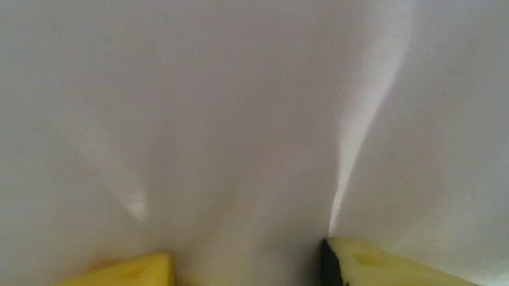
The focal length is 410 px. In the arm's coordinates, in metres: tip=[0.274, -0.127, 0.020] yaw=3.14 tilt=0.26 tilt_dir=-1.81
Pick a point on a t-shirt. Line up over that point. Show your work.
T-shirt: at (246, 15)
Spot straight below the gripper: (244, 243)
Gap right in the image ~ 0.002 m
Gap up in the image ~ 0.055 m
Image right, in the arm's axes = (cos(yaw), sin(yaw)) = (cos(3.14), sin(3.14)) = (-1.000, 0.002)
Image up, in the arm's axes = (-sin(yaw), cos(yaw)) = (-0.002, -1.000)
Move = gap right * image right + gap up * image up = 0.002 * (-1.000, 0.002) + 0.055 * (-0.002, -1.000) = (-0.002, -0.055) m
Target = tip + move = (0.274, -0.127) + (-0.002, -0.055) = (0.272, -0.182) m
Distance to move = sqrt((-0.002)**2 + (-0.055)**2) = 0.055 m
Lined up to begin with (within 0.02 m)? 0.055 >= 0.02, so no
